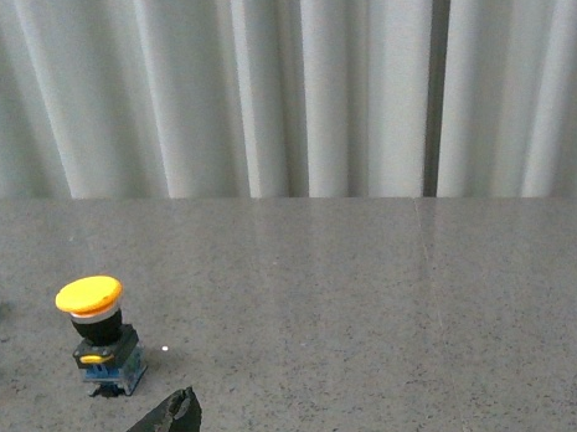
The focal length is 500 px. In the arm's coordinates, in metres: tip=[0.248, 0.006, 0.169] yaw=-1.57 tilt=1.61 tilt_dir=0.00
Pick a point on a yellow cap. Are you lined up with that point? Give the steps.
Yellow cap: at (88, 296)
Spot straight below the gripper: below the picture
Offset right in the picture ≈ -0.163 m
Offset up in the picture ≈ 0.180 m
Picture right, in the arm's axes = (cos(yaw), sin(yaw)) = (cos(-1.57), sin(-1.57)) = (0.001, -1.000)
Picture up, in the arm's axes = (-sin(yaw), cos(yaw)) = (1.000, 0.001)
Move = offset right × picture right + offset up × picture up = -0.163 × (0.001, -1.000) + 0.180 × (1.000, 0.001) = (0.180, 0.163) m
New position = tip + move = (0.248, 0.006) + (0.180, 0.163) = (0.428, 0.169) m
Distance to move = √(0.180² + 0.163²) = 0.243 m
Lined up (within 0.02 m)? 0.243 ≥ 0.02, so no
